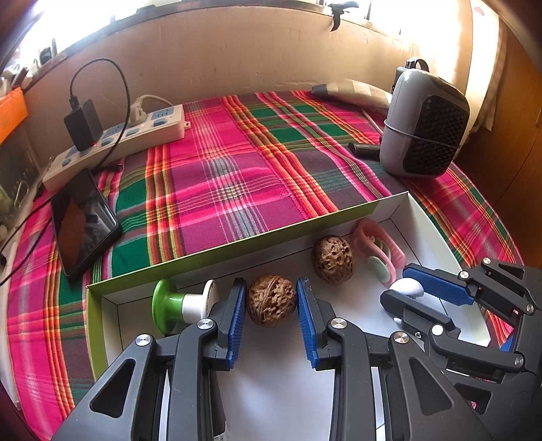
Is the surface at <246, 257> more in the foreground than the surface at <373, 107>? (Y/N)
Y

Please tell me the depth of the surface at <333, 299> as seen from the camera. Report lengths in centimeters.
12.8 centimetres

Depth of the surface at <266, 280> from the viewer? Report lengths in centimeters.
11.5 centimetres

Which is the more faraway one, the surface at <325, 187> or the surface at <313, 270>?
the surface at <325, 187>

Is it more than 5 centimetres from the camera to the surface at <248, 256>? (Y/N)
Y

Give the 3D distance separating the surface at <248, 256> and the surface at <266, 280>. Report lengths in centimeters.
2.0 centimetres

